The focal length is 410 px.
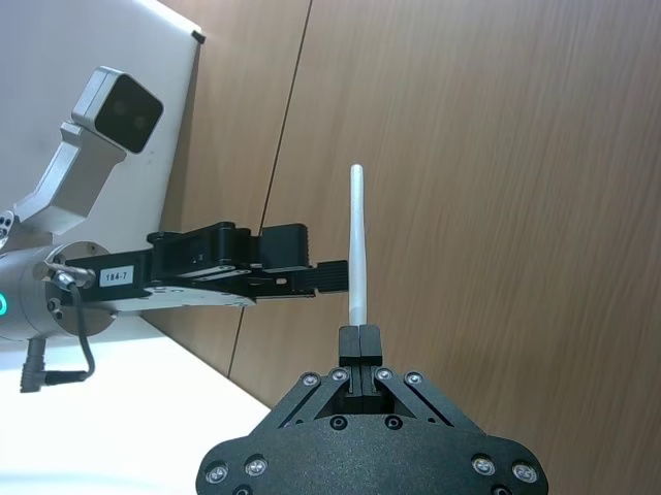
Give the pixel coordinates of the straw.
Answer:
(356, 244)

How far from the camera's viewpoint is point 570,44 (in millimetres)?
427

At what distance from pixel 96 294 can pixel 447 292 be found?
38.2 cm

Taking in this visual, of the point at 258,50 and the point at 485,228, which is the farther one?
the point at 258,50

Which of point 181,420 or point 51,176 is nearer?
point 51,176

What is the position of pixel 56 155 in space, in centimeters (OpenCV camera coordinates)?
(-17.5, -5.9, 25.5)

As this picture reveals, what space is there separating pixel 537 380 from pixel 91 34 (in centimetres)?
93.7

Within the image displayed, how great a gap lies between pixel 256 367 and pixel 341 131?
412 mm

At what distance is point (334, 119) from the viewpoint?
0.631 metres

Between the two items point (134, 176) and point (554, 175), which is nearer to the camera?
point (554, 175)

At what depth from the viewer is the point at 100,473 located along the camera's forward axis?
45.5 centimetres

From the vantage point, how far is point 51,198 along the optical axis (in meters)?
0.248

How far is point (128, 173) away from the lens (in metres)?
0.890

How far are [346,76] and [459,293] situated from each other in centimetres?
37.3

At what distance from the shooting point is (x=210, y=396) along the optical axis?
0.660 meters

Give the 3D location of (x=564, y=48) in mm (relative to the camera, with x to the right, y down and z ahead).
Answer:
(248, -213, 430)

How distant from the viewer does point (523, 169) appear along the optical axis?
446 millimetres

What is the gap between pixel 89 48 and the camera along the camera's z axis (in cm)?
77.3
